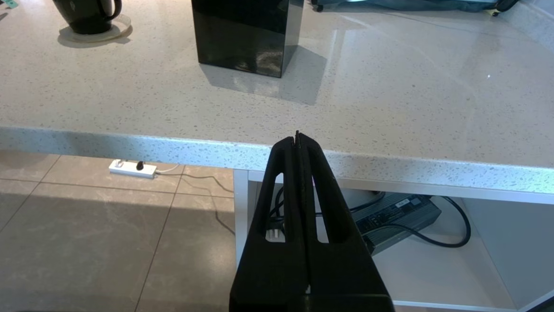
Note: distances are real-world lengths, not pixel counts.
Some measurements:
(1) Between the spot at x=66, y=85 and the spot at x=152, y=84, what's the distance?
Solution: approximately 10.7 centimetres
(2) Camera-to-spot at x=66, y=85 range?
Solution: approximately 38.4 centimetres
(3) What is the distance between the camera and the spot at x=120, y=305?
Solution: approximately 107.0 centimetres
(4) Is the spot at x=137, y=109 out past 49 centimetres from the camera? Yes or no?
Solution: no
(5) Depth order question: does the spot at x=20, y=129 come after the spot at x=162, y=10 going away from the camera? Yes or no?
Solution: no
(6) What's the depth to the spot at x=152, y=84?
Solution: approximately 39.6 centimetres
